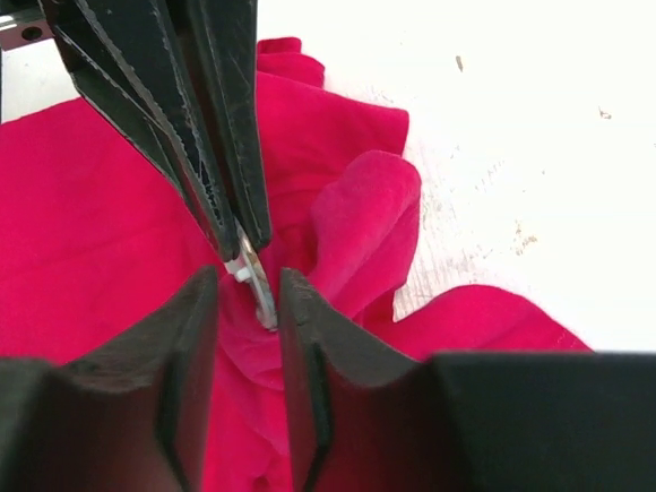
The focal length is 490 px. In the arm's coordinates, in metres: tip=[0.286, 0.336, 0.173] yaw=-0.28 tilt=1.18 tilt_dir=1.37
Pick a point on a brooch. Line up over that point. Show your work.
Brooch: pixel (259, 283)
Going straight down, the gripper lands at: (246, 279)
Gap right in the picture ≈ 0.005 m
Gap up in the picture ≈ -0.003 m
Picture right, in the arm's axes = (cos(yaw), sin(yaw)) = (cos(-0.28), sin(-0.28)) = (0.961, -0.276)
Picture up, in the arm's axes = (-sin(yaw), cos(yaw)) = (0.276, 0.961)
Move = gap right × picture right + gap up × picture up = 0.005 × (0.961, -0.276) + (-0.003) × (0.276, 0.961) = (0.004, -0.004) m
Goal = tip + move = (0.286, 0.336) + (0.004, -0.004) = (0.290, 0.332) m
Length of the move = √(0.004² + (-0.004)²) = 0.006 m
Lined up to begin with (within 0.02 m)? 0.006 < 0.02, so yes
